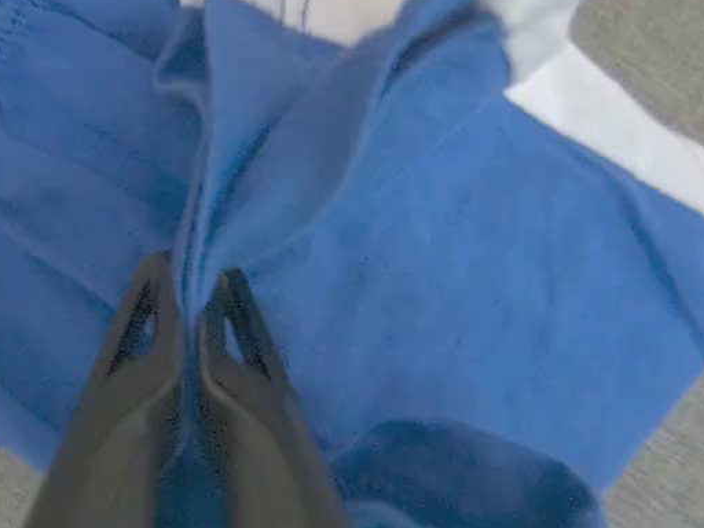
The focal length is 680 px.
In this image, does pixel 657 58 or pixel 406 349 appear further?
pixel 657 58

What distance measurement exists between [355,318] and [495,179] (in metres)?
0.044

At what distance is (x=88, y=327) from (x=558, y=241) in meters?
0.102

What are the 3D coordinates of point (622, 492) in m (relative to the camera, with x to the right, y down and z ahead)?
(0.063, 0.055, 0.193)

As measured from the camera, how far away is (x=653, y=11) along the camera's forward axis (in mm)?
183

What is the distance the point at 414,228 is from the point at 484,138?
28 millimetres

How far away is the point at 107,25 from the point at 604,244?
0.117 metres

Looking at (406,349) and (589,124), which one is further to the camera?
(589,124)

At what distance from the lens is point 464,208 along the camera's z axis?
15.1 cm

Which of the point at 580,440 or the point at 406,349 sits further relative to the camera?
the point at 580,440

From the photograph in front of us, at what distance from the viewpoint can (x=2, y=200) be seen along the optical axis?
0.135m

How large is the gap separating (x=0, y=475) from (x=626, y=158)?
0.553ft

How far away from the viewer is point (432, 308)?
5.76 inches

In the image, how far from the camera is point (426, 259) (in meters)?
0.146

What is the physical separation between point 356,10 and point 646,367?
0.326 ft

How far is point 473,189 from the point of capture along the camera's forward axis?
15.3 cm

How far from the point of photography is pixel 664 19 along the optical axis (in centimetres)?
18.4

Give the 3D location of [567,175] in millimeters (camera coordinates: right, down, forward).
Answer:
(45, -20, 164)

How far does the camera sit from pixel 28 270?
0.138 m

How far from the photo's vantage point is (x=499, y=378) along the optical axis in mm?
154

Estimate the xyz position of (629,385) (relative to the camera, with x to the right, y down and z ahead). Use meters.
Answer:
(0.057, 0.026, 0.169)
